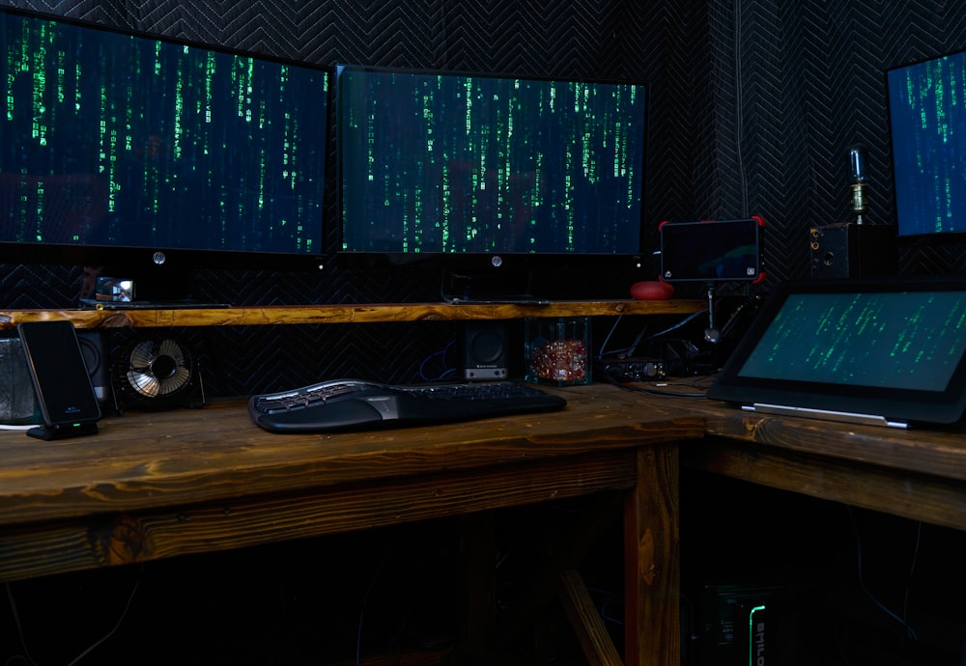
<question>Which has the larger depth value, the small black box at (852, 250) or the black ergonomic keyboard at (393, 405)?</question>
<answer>the small black box</answer>
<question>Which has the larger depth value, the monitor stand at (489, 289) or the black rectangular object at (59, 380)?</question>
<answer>the monitor stand</answer>
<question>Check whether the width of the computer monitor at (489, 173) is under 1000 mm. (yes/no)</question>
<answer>yes</answer>
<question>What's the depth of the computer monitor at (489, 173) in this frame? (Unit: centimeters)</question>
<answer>185.9 cm</answer>
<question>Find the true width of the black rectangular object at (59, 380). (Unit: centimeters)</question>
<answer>7.9 cm</answer>
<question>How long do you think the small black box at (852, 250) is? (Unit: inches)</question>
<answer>6.2 in</answer>
